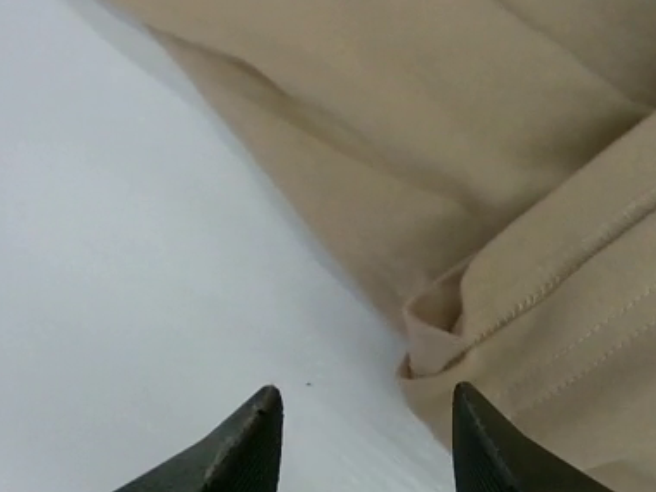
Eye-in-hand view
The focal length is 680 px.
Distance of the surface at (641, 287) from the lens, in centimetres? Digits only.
15.3
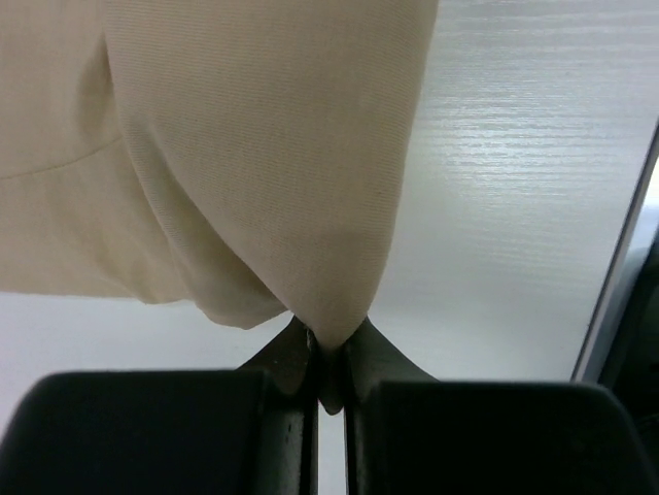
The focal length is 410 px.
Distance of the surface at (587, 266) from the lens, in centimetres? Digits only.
17.8
